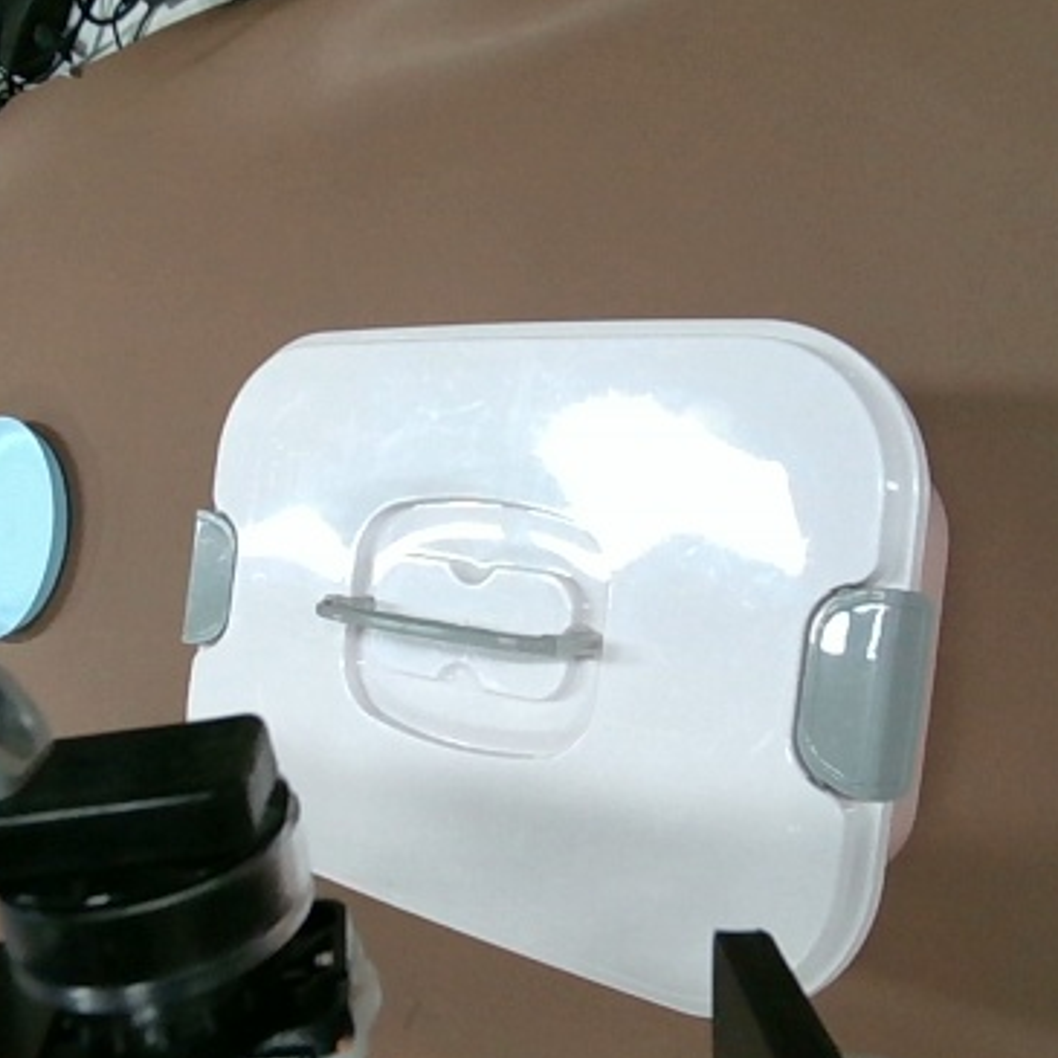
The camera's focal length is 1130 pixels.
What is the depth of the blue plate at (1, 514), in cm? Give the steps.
True size ≈ 17.6 cm
Edge pixels: (1, 418), (1, 636)
Size in the image = 636 − 418 = 218 px
Depth = focal length × true size ÷ size in the image = 1130 × 17.6 ÷ 218 = 91.2 cm
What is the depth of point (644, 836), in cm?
38.8
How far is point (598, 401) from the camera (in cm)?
41.3
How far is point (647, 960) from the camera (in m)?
0.384
